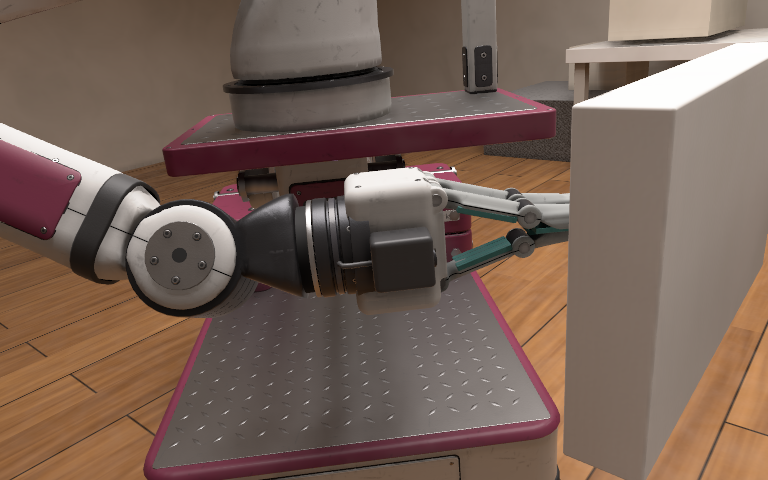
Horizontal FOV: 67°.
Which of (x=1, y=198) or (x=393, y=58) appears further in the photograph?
(x=393, y=58)

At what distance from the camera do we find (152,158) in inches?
147.13

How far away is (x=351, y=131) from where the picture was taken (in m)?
0.505

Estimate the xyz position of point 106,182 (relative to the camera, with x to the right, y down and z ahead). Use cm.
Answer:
(-16.8, -3.5, 35.2)

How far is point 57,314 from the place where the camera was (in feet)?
5.653

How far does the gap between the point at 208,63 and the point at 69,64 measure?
0.901 metres

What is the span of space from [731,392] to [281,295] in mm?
891

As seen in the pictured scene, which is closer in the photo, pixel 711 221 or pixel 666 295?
pixel 666 295

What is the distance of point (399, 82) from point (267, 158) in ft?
14.148

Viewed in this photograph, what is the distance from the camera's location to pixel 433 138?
1.682 feet

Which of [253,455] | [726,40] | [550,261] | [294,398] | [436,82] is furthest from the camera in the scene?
[436,82]

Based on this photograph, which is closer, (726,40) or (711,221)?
(711,221)

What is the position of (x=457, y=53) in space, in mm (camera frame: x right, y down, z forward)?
(533, -1352, 4226)

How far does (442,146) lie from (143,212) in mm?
265

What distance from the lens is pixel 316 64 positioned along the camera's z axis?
50.9 centimetres

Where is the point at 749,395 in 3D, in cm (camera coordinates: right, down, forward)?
(69.6, 29.6, 111.0)

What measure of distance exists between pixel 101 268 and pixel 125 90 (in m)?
3.601

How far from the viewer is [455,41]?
4205 millimetres

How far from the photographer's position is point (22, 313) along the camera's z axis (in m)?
1.751

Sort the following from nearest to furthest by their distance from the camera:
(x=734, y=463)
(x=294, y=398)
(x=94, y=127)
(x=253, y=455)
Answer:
(x=253, y=455)
(x=294, y=398)
(x=734, y=463)
(x=94, y=127)

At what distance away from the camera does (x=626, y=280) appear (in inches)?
10.93

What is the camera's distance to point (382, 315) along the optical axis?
103.1 cm

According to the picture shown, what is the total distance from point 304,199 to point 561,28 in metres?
3.521
